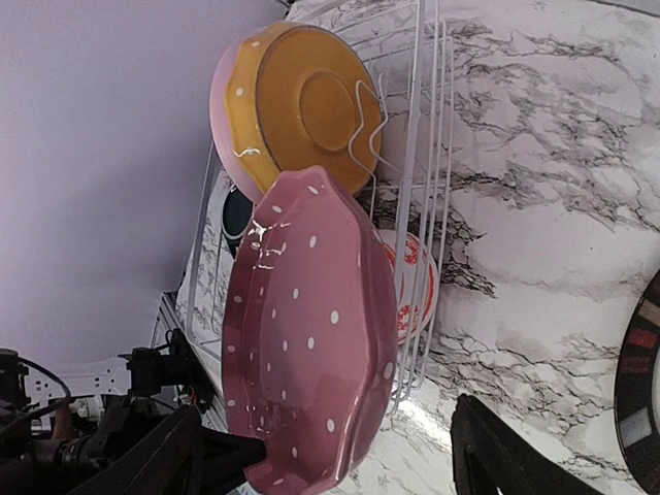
distance from camera to point (86,306)	0.650 meters
point (146,246) observed depth	0.696 meters
depth of point (317,161)	0.303 meters
deeper object, point (538,387) vs point (381,306)	point (538,387)
point (233,110) depth from viewpoint	0.258 meters
camera range to point (268,371)	0.237 meters
